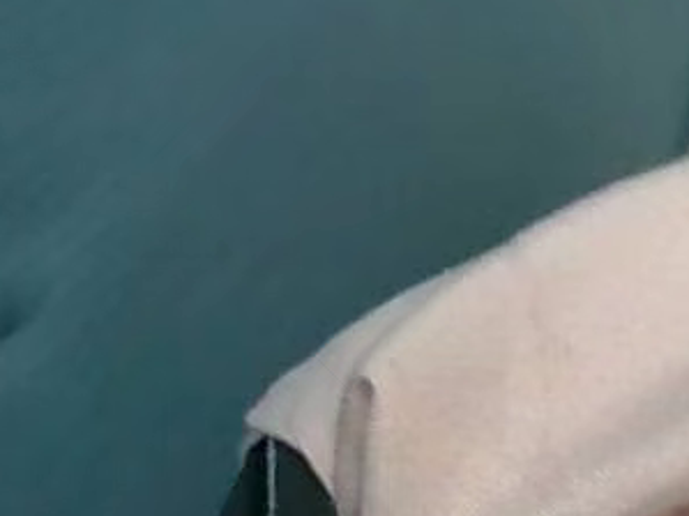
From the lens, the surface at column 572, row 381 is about 8.5cm away.
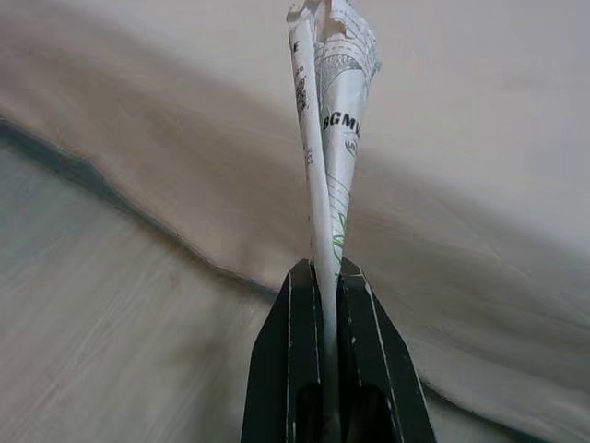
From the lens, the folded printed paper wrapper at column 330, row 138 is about 9.6cm away.
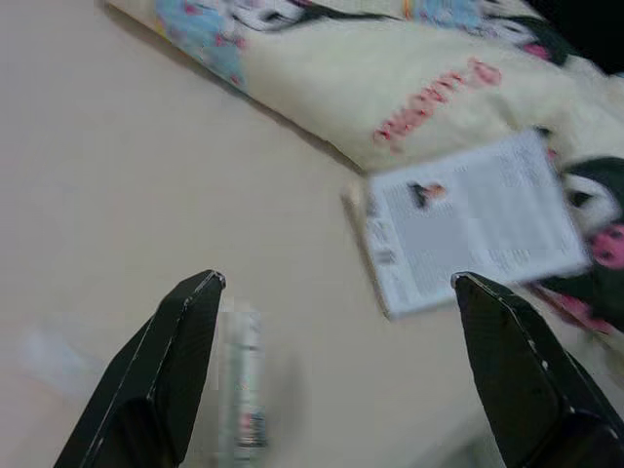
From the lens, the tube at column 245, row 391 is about 32.8cm away.
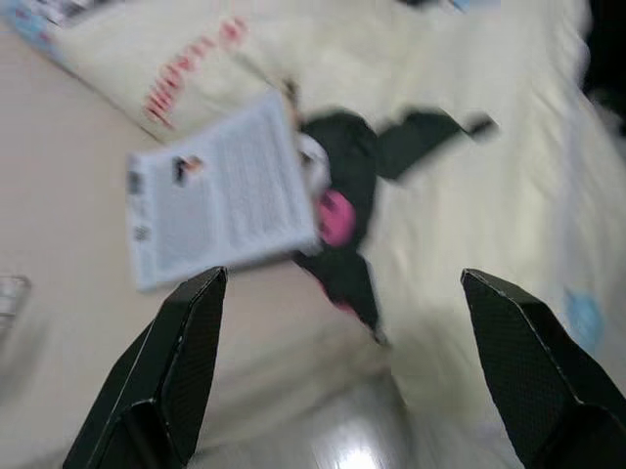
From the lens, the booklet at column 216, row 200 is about 38.1cm away.
